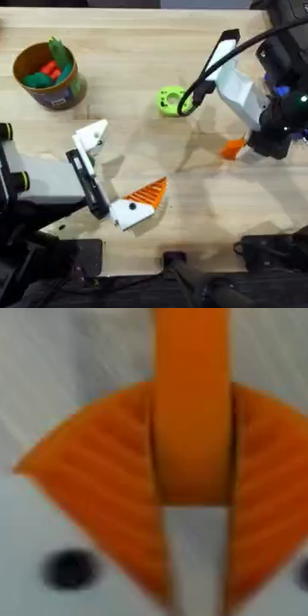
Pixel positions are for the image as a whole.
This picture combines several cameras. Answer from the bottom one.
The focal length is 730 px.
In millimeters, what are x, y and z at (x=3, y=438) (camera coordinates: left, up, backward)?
(57, 9, -279)

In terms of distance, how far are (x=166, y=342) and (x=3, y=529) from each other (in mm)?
62

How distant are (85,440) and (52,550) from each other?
34 millimetres

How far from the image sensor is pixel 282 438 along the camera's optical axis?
17.2 cm

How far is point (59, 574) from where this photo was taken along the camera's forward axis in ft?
0.473

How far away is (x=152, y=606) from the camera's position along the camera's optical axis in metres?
0.133

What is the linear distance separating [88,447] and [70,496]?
1.6cm

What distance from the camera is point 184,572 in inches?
12.51

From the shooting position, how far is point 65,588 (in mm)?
141

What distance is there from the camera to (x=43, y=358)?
259 mm

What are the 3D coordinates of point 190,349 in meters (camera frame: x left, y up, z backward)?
(-0.009, 0.028, -0.179)

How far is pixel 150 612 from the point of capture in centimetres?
13.2

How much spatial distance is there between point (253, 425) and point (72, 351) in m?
0.101

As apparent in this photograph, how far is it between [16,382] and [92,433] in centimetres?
10.1

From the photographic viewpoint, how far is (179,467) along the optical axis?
6.92 inches

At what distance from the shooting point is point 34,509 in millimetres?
154

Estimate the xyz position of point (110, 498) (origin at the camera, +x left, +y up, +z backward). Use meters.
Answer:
(0.009, -0.008, -0.159)
